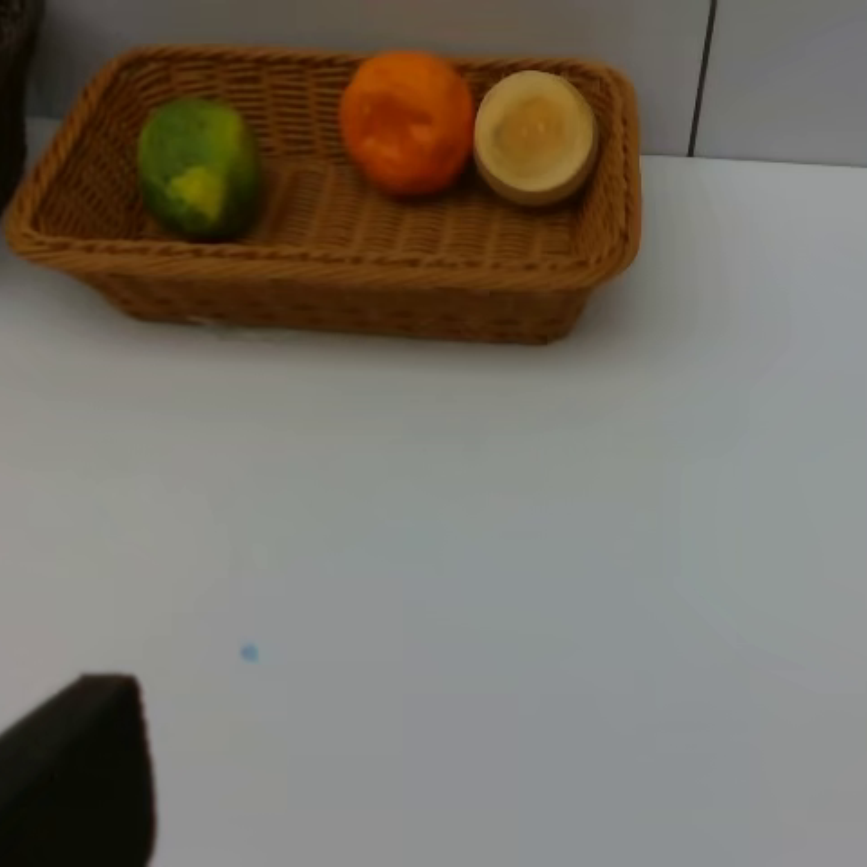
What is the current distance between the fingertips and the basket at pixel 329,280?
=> Something like 391mm.
